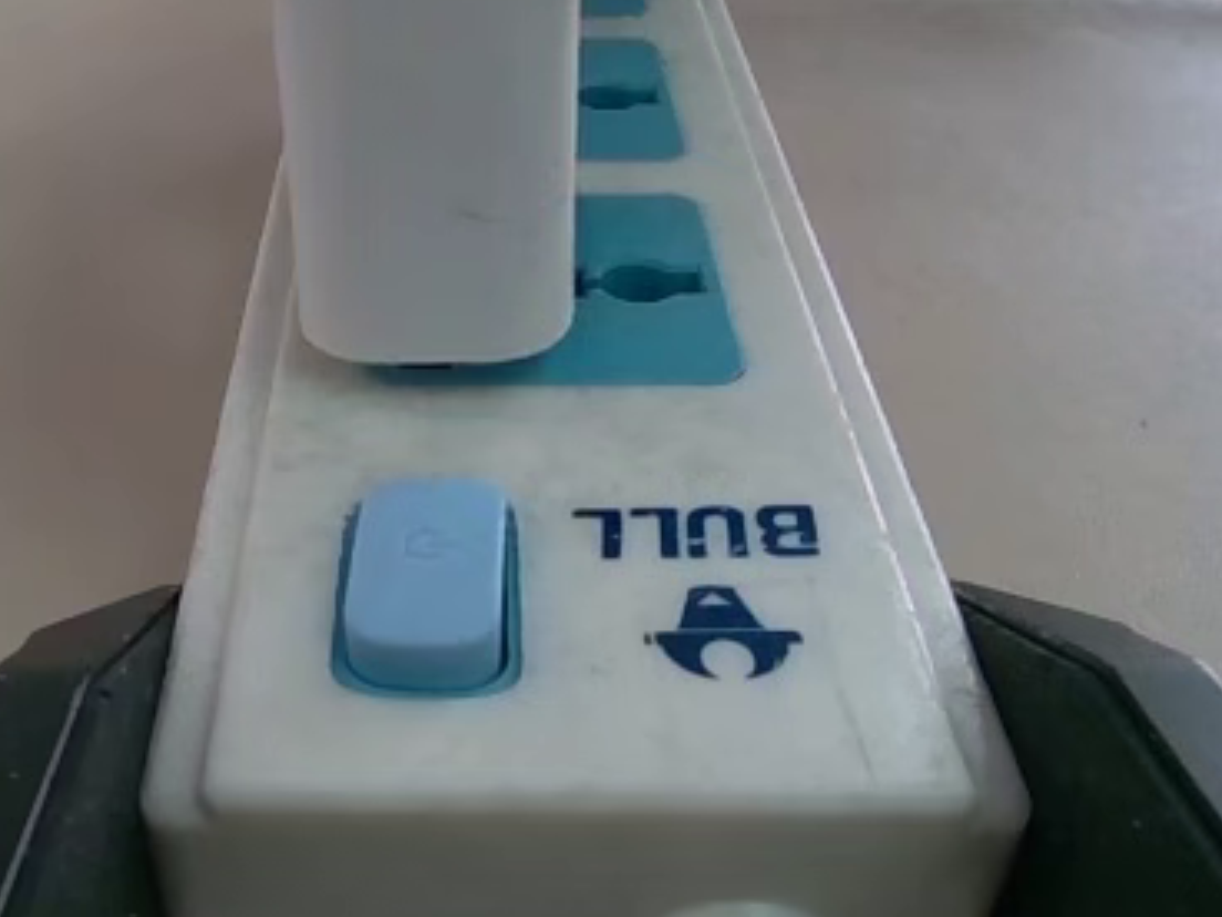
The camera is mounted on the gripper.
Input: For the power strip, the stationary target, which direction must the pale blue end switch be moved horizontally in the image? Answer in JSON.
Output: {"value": "right"}
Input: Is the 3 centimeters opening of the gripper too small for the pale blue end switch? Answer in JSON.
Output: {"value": false}
